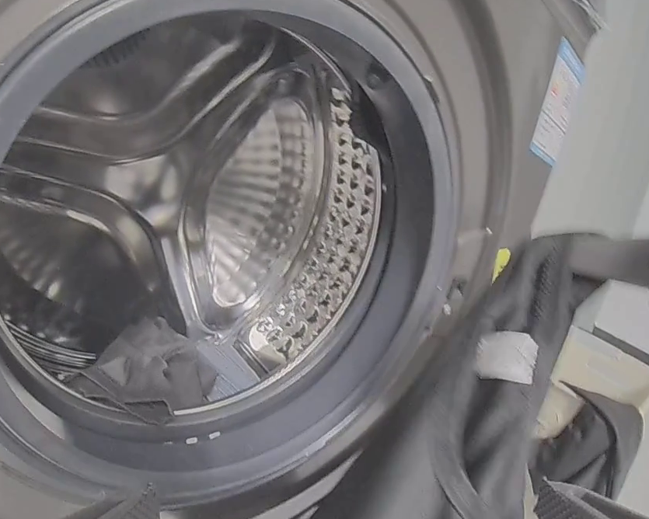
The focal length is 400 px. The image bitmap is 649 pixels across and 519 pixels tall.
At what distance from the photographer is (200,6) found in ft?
0.494

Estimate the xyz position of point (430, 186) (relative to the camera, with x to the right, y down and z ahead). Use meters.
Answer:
(0.075, -0.052, 0.278)

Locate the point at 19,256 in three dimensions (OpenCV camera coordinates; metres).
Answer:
(-0.340, -0.008, 0.389)

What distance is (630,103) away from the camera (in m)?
1.461

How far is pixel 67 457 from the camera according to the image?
0.608ft

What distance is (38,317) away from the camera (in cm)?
41.7

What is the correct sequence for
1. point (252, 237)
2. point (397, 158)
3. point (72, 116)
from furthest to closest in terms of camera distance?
1. point (252, 237)
2. point (72, 116)
3. point (397, 158)

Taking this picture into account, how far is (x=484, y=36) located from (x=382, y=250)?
190mm

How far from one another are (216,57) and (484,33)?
313 mm

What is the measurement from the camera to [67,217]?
402mm

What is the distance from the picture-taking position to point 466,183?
0.303m

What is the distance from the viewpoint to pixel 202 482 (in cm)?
25.4

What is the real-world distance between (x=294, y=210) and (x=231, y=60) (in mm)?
220

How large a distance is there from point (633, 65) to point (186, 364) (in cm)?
201.6

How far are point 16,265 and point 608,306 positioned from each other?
2.634 meters

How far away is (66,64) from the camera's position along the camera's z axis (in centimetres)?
13.0

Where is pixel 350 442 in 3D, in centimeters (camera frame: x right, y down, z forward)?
(2.2, 16.5, 34.1)

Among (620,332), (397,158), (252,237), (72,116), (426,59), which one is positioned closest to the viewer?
(426,59)

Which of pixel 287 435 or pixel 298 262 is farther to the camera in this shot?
pixel 298 262

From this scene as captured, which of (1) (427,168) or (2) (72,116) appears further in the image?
(2) (72,116)

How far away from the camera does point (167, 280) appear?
48.7 centimetres

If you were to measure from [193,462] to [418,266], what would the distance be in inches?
8.85

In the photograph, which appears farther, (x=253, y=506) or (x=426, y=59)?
(x=253, y=506)
